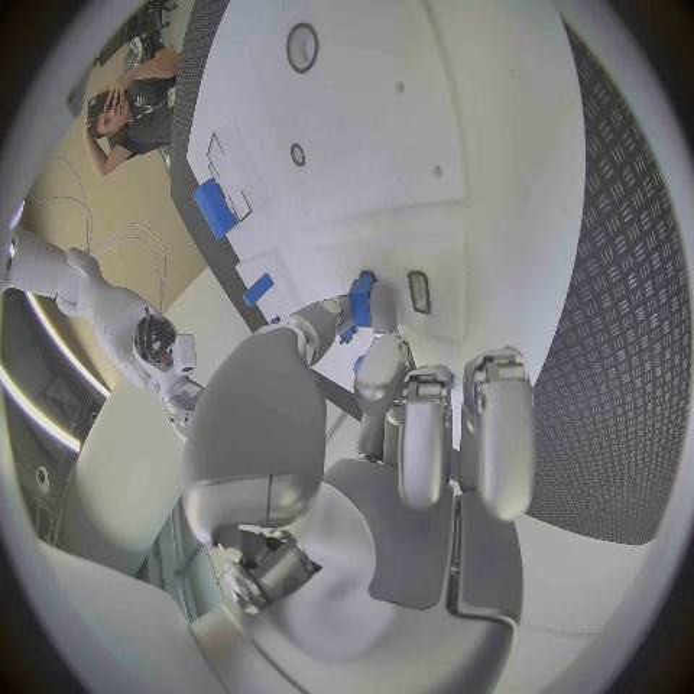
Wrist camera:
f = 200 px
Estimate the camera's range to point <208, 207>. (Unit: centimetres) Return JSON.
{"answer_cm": 17.0}

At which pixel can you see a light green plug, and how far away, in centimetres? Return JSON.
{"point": null, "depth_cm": null}

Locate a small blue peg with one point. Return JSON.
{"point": [359, 302]}

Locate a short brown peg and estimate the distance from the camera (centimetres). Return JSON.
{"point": null, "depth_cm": null}

